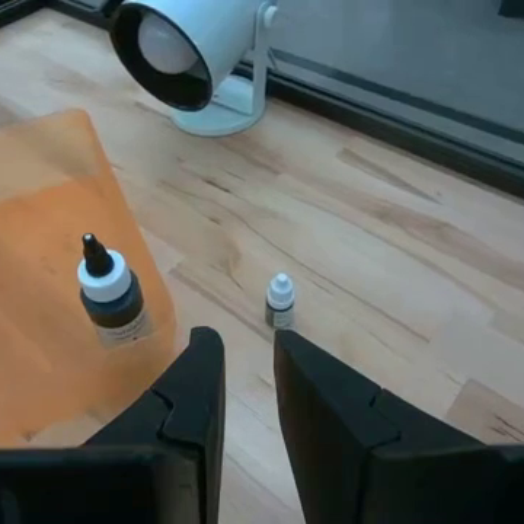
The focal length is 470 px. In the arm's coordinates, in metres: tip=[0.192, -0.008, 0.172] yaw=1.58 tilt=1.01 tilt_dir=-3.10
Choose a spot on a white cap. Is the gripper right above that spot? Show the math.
White cap: at (281, 296)
Where the gripper would land: (242, 511)
Error right in the picture ≈ 0.031 m
Error up in the picture ≈ 0.125 m
Picture right, in the arm's axes = (cos(yaw), sin(yaw)) = (cos(1.58), sin(1.58)) = (-0.009, 1.000)
Picture up, in the arm's axes = (-sin(yaw), cos(yaw)) = (-1.000, -0.009)
Move = error right × picture right + error up × picture up = 0.031 × (-0.009, 1.000) + 0.125 × (-1.000, -0.009) = (-0.125, 0.030) m
Goal = tip + move = (0.192, -0.008) + (-0.125, 0.030) = (0.067, 0.022) m
Length of the move = √((-0.125)² + 0.030²) = 0.129 m
Lined up (within 0.02 m)? 0.129 ≥ 0.02, so no
